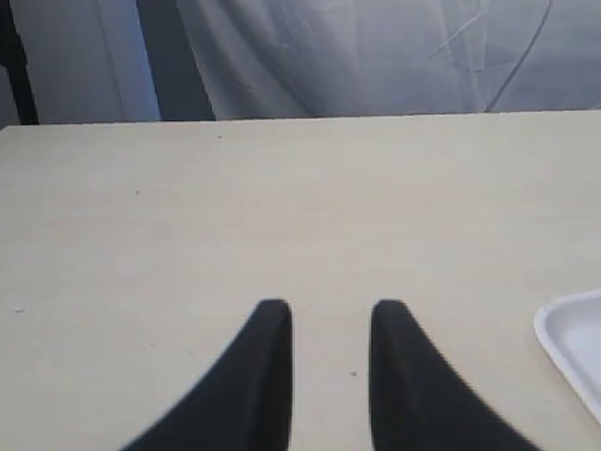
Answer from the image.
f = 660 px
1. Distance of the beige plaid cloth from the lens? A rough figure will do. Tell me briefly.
I can't spot any beige plaid cloth.
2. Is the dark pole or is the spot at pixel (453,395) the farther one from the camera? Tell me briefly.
The dark pole lies farther out.
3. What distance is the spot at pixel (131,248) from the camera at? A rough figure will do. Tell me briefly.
That's 50 centimetres.
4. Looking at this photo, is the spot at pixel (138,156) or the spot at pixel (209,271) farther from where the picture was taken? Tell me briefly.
The spot at pixel (138,156) sits farther back.
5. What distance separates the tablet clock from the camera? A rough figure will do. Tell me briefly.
There isn't a tablet clock in this view.
